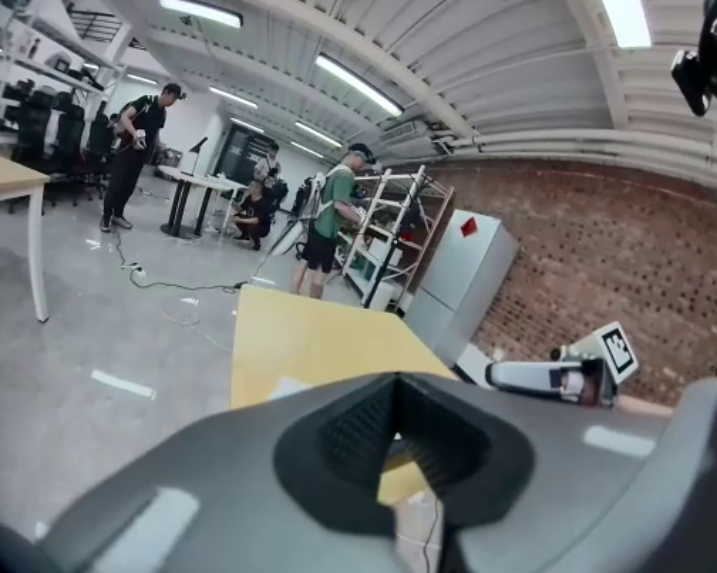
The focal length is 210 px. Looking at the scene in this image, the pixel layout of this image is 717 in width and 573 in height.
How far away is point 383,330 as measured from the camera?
73.8 cm

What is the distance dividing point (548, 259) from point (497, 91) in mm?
1830

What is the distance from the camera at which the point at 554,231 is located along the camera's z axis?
1.449 meters

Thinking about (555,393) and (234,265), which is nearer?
(555,393)

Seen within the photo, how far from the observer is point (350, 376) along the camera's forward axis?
0.472 m

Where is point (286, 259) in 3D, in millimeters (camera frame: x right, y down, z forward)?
(-1131, -410, 3319)

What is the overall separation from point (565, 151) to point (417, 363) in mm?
2358

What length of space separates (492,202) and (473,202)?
0.980ft

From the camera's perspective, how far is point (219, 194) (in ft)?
11.737

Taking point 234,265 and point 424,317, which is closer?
point 424,317

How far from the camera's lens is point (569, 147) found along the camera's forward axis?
1111 mm

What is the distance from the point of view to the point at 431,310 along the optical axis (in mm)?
1868

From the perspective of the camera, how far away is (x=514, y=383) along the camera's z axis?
0.587ft

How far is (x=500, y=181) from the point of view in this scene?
2.041 metres

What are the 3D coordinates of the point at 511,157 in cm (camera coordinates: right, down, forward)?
(182.7, -156.7, 192.2)

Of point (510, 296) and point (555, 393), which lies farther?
point (510, 296)

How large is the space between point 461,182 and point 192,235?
3.750m

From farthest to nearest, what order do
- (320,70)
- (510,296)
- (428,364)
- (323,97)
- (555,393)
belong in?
1. (323,97)
2. (320,70)
3. (510,296)
4. (428,364)
5. (555,393)

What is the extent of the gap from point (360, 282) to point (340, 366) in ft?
8.914

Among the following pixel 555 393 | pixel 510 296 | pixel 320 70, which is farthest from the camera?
pixel 320 70

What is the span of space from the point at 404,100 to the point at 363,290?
9.212 feet

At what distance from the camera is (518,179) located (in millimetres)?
1823

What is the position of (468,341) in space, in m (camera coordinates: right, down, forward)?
(1.119, 0.596, 2.017)
